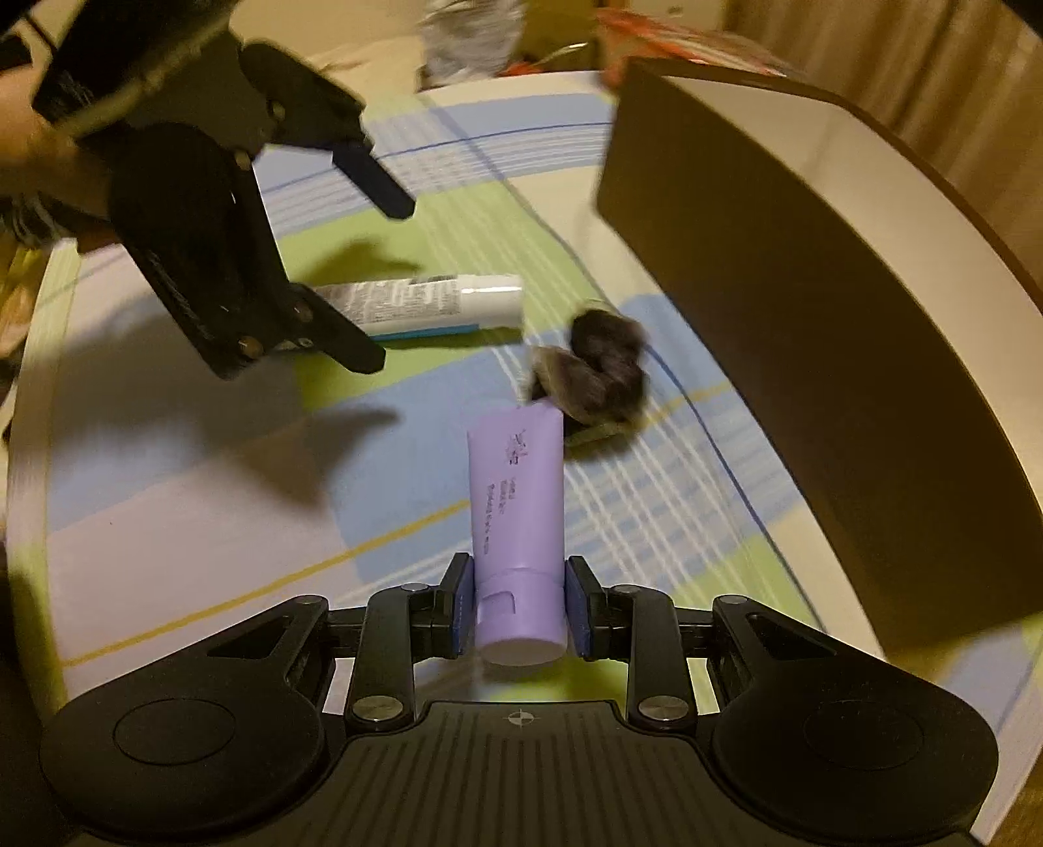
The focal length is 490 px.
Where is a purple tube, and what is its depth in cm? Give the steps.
Location: (519, 496)
Edge pixels: (472, 533), (564, 532)
Size in the image = sqrt((564 - 472)^2 + (533 - 532)^2) = 92 px
True size: about 2.5 cm
Depth = focal length * true size / size in the image = 490 * 2.5 / 92 = 13.3 cm
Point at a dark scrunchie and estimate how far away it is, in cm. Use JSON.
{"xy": [597, 378], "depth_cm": 18.6}
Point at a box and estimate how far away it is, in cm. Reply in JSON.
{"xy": [815, 326], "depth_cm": 16.9}
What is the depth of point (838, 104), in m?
0.263
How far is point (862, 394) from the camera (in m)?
0.157
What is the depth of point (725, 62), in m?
0.289
